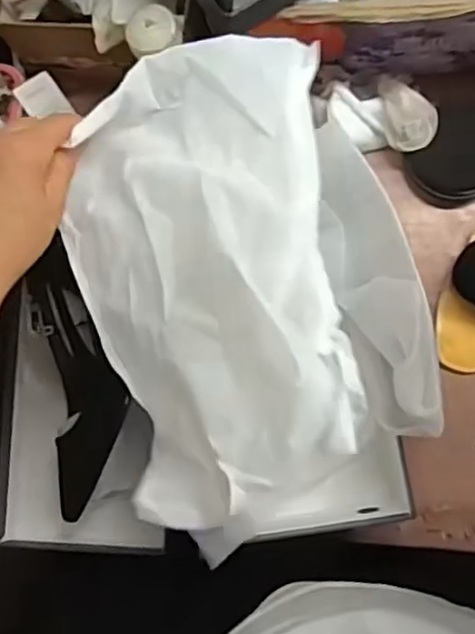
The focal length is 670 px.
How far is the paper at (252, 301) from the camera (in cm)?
39.3
